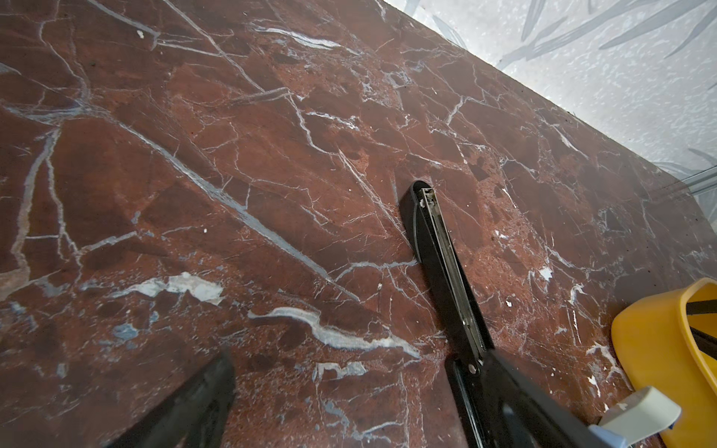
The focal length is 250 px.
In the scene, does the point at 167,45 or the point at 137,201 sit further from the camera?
the point at 167,45

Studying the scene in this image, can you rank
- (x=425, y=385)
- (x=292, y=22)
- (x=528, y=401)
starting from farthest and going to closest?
(x=292, y=22), (x=425, y=385), (x=528, y=401)

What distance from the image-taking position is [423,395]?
7.12 inches

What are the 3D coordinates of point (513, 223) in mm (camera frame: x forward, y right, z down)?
(298, 185, 0)

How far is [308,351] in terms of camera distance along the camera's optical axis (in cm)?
16.5

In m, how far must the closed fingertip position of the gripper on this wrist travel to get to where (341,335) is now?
0.086

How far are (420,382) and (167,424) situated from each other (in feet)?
0.539

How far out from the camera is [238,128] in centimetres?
21.3

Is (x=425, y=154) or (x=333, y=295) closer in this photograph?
(x=333, y=295)

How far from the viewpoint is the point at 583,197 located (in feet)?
1.274

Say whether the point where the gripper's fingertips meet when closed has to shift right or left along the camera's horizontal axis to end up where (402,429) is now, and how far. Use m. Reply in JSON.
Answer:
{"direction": "right", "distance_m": 0.030}

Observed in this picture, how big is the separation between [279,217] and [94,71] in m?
0.170

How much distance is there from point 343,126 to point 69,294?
0.746 ft

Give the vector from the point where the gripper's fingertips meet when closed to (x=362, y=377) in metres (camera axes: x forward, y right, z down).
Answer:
(0.076, 0.004, 0.047)

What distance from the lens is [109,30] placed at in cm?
20.5

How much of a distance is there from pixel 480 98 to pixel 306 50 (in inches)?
10.69

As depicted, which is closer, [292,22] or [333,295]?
[333,295]

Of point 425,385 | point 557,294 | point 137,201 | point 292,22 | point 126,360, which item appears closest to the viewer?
point 126,360

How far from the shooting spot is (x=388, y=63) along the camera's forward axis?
33.9cm

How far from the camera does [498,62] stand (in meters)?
0.489

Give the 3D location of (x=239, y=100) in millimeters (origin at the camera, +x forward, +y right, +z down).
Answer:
(225, -105, -102)

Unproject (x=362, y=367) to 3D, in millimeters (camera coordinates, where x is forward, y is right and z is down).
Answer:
(173, 4, 93)

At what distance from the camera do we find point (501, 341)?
22.5cm

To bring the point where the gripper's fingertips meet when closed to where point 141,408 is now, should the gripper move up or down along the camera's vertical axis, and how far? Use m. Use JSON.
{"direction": "down", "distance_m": 0.037}

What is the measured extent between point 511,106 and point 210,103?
44.5 cm

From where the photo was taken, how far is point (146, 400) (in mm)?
129

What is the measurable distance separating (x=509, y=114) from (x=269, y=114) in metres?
0.378
